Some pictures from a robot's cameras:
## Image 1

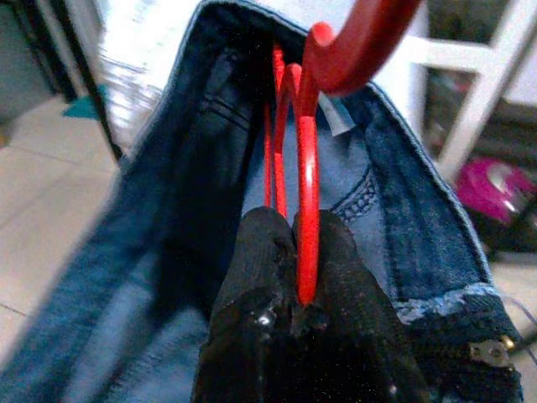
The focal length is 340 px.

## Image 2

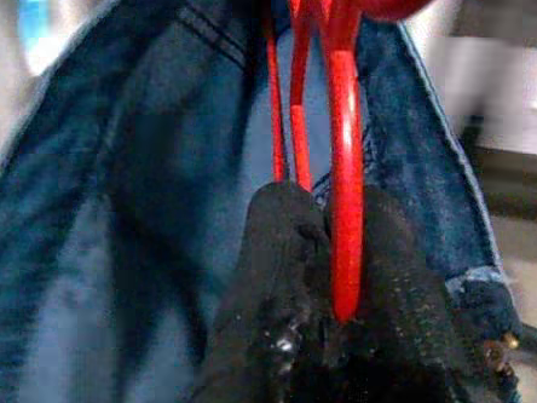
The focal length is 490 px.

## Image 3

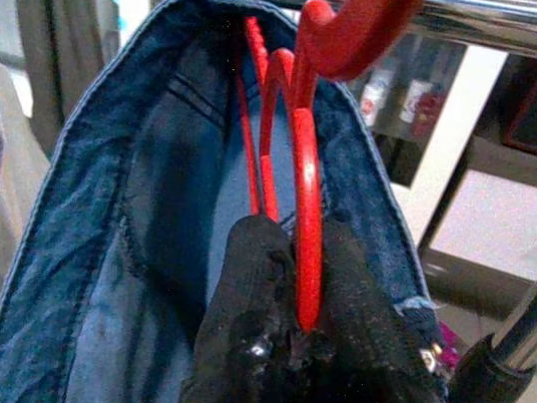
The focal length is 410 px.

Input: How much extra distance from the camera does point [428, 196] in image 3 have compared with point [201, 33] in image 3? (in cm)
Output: 63.6 cm.
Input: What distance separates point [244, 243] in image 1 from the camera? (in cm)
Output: 7.1 cm.
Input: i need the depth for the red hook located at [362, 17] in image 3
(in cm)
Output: 4.9 cm.
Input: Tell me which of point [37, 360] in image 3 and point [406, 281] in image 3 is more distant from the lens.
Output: Point [37, 360] in image 3.
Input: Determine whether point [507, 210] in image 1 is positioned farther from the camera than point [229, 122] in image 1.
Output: Yes.
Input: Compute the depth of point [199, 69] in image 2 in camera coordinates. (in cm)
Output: 18.8 cm.
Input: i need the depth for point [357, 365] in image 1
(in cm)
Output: 5.3 cm.
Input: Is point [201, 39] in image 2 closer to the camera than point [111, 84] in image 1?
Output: Yes.
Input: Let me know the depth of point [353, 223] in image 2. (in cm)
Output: 6.5 cm.
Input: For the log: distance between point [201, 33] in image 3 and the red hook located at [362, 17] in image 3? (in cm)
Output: 14.5 cm.
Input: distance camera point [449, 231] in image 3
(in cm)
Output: 85.3 cm.
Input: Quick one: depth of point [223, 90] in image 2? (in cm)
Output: 19.5 cm.
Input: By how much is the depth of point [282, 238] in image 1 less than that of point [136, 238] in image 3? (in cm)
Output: 12.1 cm.
